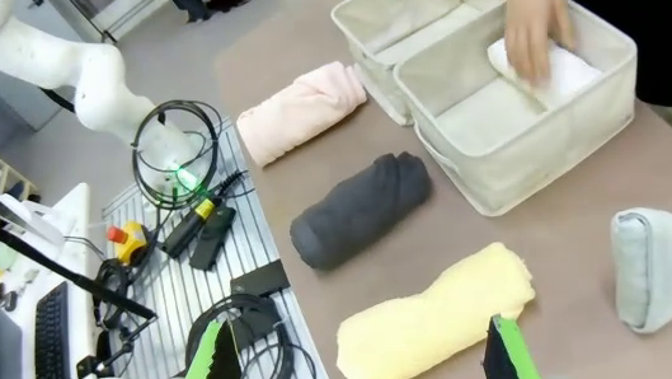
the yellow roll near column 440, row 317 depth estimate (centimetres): 49
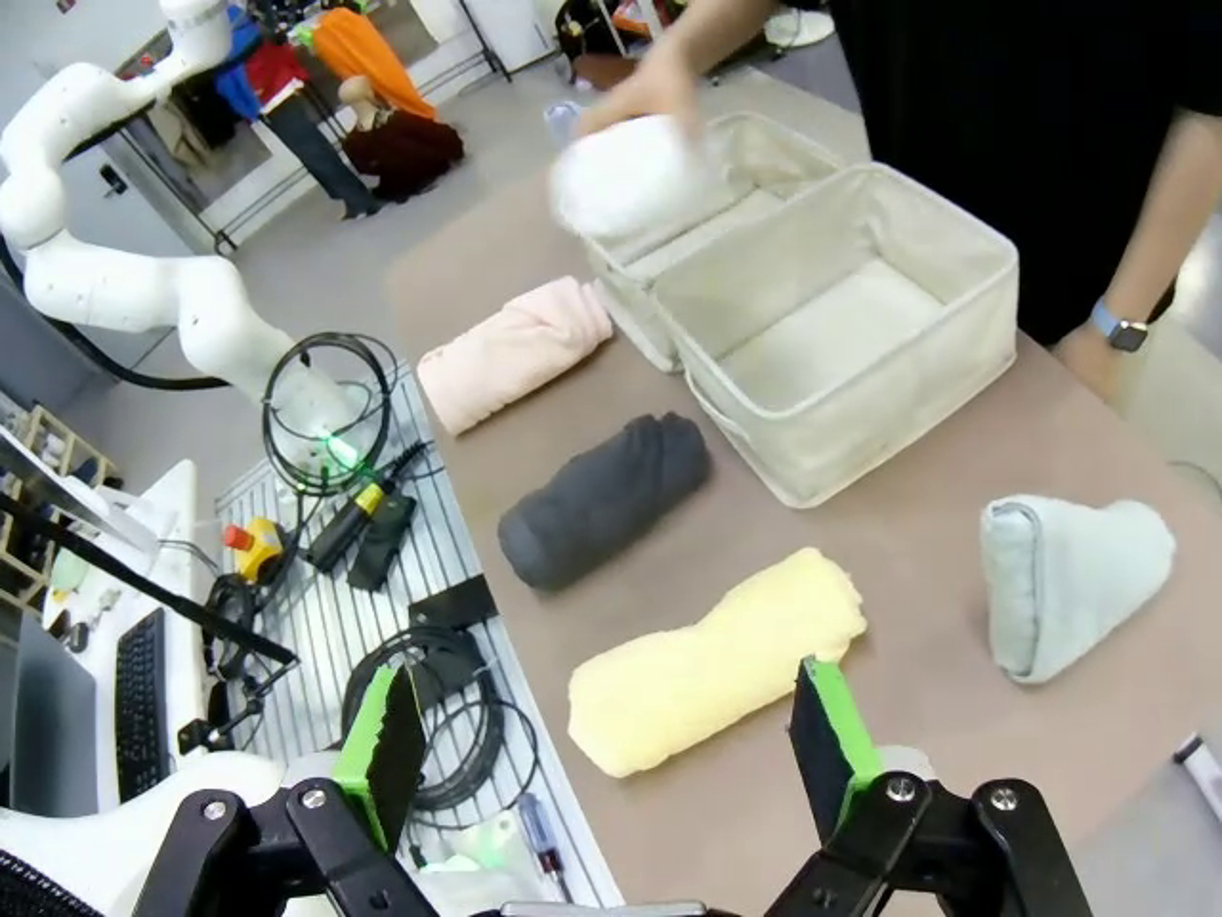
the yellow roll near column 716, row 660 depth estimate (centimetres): 49
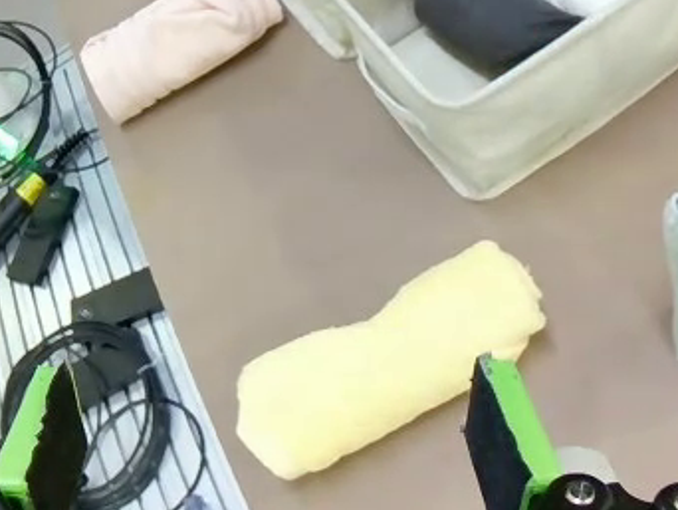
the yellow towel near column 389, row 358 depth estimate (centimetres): 49
